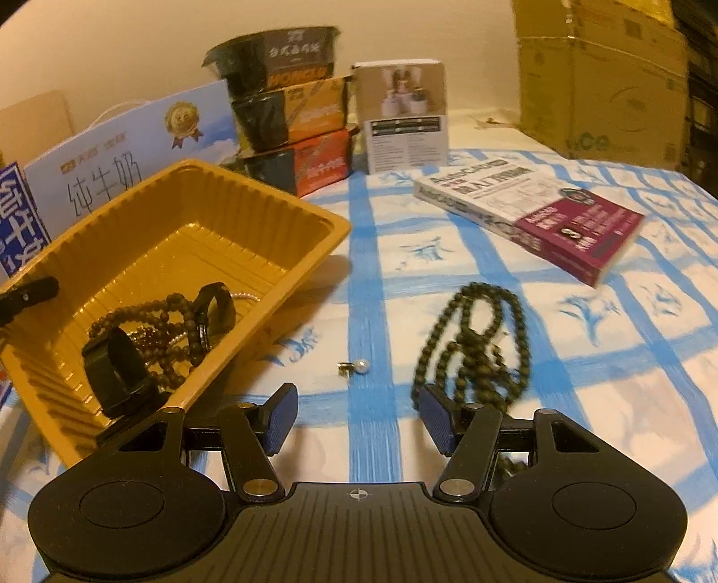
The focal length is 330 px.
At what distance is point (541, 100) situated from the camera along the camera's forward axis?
0.583m

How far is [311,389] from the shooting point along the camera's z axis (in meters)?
0.210

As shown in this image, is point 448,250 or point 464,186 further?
point 464,186

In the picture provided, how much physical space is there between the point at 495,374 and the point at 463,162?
467 millimetres

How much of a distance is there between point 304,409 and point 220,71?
0.448 meters

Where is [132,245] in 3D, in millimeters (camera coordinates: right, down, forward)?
(-224, -64, 273)

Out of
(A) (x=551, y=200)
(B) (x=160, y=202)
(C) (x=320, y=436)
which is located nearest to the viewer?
(C) (x=320, y=436)

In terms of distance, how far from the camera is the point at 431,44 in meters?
0.795

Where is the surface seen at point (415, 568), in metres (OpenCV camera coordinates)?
(0.008, 0.038, 0.038)

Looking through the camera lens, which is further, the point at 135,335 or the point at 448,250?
the point at 448,250

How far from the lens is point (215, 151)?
1.208 ft

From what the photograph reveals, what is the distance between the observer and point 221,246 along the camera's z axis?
1.036 feet

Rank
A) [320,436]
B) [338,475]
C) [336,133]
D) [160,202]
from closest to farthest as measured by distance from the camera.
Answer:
[338,475] → [320,436] → [160,202] → [336,133]

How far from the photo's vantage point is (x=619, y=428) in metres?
0.150

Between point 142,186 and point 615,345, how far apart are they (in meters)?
0.436

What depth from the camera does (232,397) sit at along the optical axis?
210mm

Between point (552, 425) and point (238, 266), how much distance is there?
29.3 cm

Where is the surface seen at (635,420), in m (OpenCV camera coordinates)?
(0.176, 0.070, 0.149)

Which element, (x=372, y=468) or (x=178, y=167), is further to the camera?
(x=178, y=167)

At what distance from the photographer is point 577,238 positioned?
275 mm

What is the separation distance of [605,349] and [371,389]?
174mm

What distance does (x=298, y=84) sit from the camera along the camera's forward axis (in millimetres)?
390

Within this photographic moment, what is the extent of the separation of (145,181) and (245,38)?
227 mm
